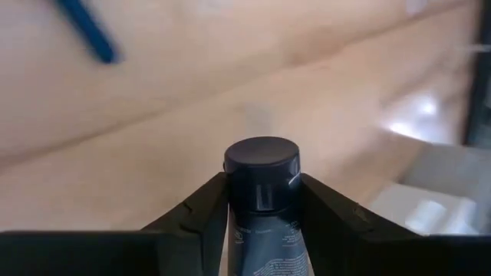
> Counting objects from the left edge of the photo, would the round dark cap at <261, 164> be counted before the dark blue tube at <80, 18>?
No.
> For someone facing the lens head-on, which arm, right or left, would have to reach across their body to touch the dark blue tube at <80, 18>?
Left.
